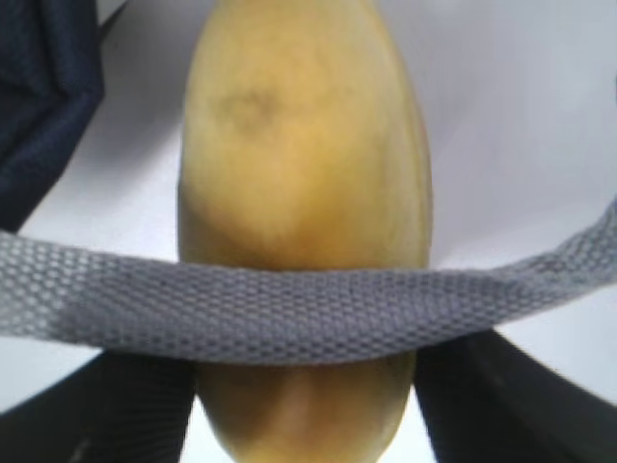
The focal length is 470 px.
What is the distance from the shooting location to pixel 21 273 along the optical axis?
79 millimetres

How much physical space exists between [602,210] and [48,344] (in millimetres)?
201

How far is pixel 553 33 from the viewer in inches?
5.38

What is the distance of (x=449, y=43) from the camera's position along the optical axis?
0.141m

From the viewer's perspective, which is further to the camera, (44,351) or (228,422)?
(44,351)

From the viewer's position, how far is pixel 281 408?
3.85 inches

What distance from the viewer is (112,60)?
0.155 m

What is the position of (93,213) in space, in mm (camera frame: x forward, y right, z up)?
(169, -77, 0)

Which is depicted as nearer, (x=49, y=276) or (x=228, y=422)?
(x=49, y=276)

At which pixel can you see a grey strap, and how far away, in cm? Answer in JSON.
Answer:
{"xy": [308, 313], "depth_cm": 8.7}

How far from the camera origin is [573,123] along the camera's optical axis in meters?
0.142

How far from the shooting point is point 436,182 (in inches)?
5.94

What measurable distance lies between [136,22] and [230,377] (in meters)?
0.115

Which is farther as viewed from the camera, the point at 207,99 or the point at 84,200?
the point at 84,200

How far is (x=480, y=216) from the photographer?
0.498ft

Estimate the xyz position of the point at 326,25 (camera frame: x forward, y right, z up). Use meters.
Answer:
(0.091, 0.003, 0.036)

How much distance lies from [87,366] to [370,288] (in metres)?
0.051

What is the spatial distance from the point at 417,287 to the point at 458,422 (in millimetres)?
25
